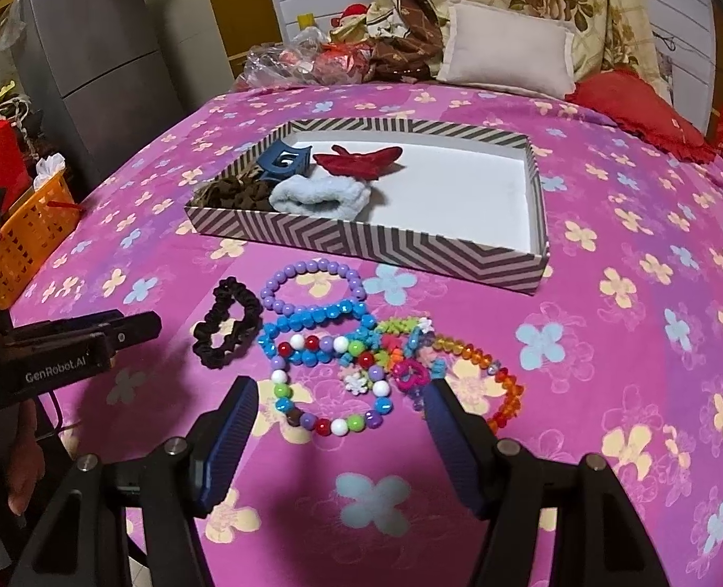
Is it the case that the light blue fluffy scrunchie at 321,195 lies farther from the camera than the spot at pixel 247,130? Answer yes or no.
No.
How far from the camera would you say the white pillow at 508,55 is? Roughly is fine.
The white pillow at 508,55 lies at roughly 644 mm from the camera.
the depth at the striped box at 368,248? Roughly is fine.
In camera coordinates, the striped box at 368,248 has a depth of 237 mm.
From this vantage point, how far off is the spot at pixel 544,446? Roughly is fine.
Along the camera's viewing axis, the spot at pixel 544,446 is 140 mm out.
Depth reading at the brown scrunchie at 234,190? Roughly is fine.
From the lens, the brown scrunchie at 234,190 is about 293 mm away.
